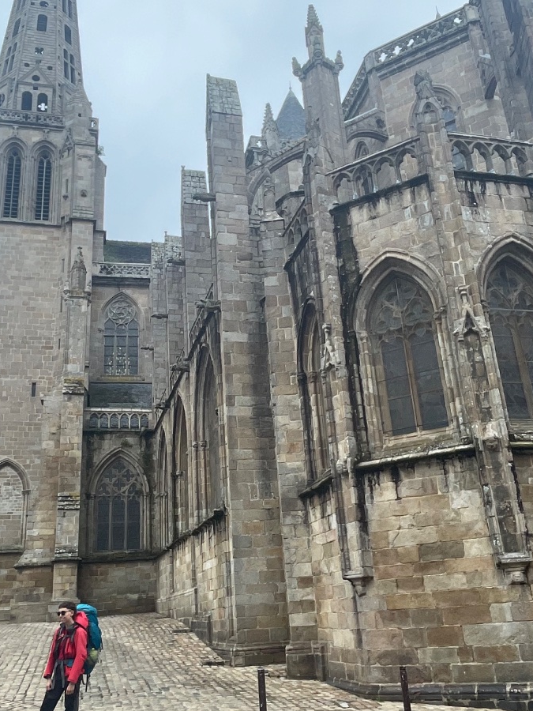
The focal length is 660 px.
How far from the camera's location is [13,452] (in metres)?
28.9

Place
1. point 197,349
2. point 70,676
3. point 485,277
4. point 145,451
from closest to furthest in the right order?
1. point 70,676
2. point 485,277
3. point 197,349
4. point 145,451

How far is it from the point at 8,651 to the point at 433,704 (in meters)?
10.9

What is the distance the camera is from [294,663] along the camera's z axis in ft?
37.8

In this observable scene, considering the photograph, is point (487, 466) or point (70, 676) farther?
point (487, 466)

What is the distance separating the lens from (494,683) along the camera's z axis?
8958mm

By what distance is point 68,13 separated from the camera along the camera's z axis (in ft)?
148

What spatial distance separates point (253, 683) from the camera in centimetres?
1094

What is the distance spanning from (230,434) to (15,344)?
2026 cm

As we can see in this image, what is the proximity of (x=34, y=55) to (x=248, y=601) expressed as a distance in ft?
130

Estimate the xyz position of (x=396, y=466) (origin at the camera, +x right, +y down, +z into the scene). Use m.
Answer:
(2.06, 1.77, 10.44)

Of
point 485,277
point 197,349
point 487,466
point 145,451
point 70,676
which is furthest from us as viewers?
point 145,451

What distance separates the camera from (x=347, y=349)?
11797 mm

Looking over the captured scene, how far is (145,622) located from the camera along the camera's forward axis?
21.1 metres

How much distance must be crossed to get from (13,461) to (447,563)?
2360 cm

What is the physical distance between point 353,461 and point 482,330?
9.65 feet

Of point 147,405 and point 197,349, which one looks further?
point 147,405

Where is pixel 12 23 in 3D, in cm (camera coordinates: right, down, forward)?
(-1702, -2218, 4414)

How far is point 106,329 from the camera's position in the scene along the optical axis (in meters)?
33.8

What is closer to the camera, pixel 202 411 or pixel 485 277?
pixel 485 277

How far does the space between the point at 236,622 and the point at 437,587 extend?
476 cm

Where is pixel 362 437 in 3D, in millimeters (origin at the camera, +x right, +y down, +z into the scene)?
(1635, 1397, 11203)

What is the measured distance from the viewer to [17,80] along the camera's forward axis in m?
39.4
